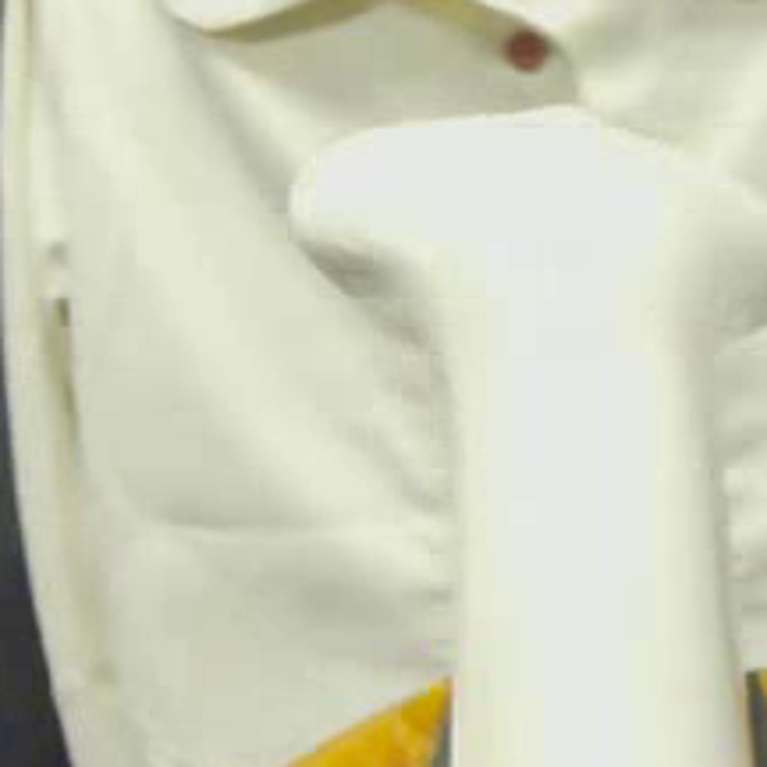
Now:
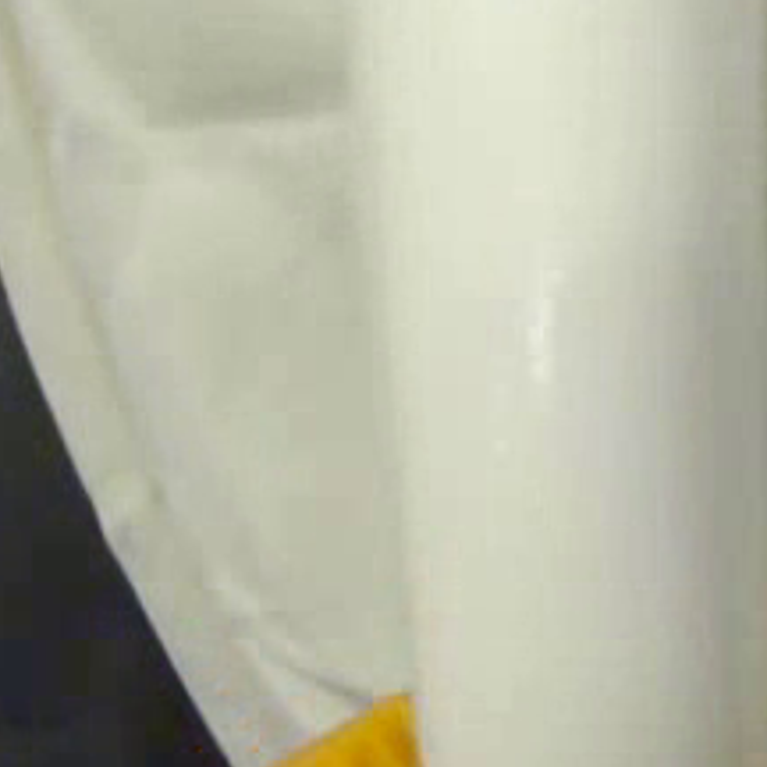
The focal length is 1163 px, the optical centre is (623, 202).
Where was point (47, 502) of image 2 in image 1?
[0, 666]
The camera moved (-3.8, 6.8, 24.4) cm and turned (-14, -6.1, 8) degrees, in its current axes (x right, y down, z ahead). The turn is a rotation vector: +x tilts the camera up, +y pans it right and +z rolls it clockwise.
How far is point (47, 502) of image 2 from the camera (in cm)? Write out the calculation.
Match in image 1: (0, 666)
Lens distortion: too large to triangulate
Depth by eye ≈ 37.2 cm
